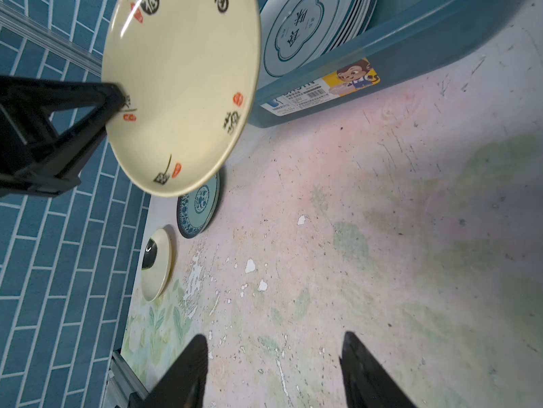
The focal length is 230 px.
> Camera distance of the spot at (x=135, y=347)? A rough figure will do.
The spot at (x=135, y=347) sits about 527mm away.
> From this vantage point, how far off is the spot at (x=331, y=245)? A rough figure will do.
That's 240mm.
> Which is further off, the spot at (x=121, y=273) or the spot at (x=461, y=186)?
It's the spot at (x=121, y=273).
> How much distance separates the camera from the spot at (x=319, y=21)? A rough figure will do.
Depth: 271mm.
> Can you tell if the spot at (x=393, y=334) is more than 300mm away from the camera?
no
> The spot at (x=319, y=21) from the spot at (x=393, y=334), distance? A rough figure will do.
It comes to 308mm.
